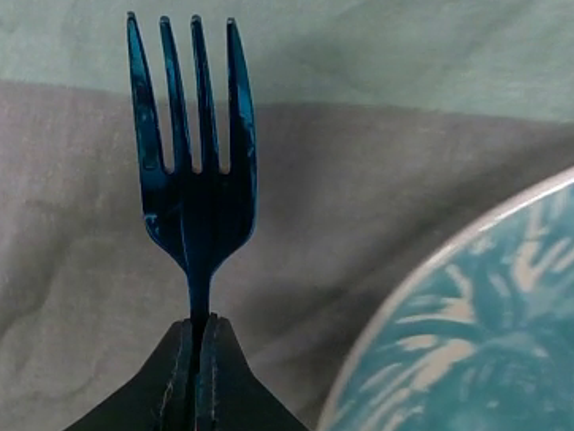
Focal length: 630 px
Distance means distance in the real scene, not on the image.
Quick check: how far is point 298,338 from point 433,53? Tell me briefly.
The straight-line distance between point 298,338 and point 433,53 is 3.1 in.

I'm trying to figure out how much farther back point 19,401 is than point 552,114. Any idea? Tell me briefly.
Relative to point 552,114, point 19,401 is further back by 2.7 in.

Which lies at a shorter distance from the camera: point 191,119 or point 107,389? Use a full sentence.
Of point 191,119 and point 107,389, the one in front from the camera's view is point 191,119.

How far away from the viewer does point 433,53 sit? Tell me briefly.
Point 433,53 is at a depth of 5.4 in.

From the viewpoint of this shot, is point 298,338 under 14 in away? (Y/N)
Y.

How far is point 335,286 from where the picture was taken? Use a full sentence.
From where the picture was taken, point 335,286 is about 6.3 in away.

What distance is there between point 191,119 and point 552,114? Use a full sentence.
The real-world distance between point 191,119 and point 552,114 is approximately 3.1 in.

